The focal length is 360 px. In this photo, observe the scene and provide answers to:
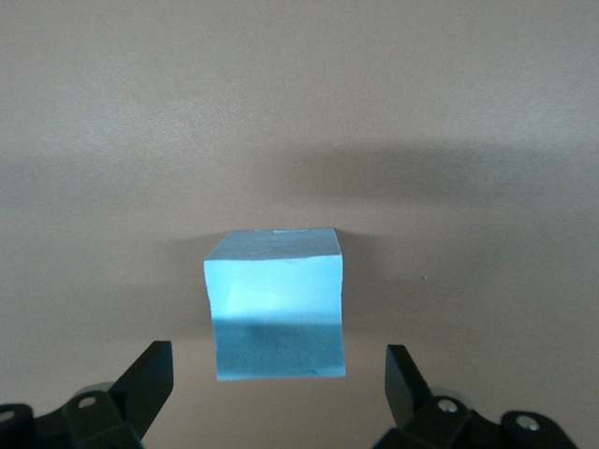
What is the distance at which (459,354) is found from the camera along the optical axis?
232mm

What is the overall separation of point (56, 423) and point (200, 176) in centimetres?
13.9

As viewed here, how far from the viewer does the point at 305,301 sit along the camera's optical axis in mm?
154

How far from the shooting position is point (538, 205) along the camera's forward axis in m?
0.214

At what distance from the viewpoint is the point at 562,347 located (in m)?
0.232

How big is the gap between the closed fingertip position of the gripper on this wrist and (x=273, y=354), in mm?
10

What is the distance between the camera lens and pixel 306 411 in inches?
9.45

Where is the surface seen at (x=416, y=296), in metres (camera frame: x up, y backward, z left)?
(-0.042, -0.225, -0.070)

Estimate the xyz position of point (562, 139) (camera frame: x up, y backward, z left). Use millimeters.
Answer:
(51, -207, -149)

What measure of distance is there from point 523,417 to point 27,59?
0.274 metres

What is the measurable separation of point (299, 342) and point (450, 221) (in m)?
0.120

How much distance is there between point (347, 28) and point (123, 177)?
0.497 ft

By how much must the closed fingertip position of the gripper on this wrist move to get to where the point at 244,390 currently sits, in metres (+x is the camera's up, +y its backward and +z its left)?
(-0.044, -0.073, 0.028)

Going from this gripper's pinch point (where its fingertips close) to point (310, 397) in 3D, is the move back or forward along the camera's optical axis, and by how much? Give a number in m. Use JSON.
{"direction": "forward", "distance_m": 0.074}

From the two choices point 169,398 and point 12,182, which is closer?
point 12,182

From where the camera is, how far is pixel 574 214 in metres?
0.215

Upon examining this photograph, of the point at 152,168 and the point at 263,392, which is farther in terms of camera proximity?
the point at 263,392

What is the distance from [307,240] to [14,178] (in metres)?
0.176

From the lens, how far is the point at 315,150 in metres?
0.207

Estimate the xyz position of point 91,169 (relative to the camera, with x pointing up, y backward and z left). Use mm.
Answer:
(34, -209, 123)

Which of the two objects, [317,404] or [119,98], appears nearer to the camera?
[119,98]

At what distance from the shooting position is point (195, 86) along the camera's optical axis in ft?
0.658

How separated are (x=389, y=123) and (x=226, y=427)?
22.2cm

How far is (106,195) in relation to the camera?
0.696 feet

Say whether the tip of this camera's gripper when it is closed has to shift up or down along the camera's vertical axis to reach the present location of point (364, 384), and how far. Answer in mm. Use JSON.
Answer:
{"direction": "down", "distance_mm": 40}
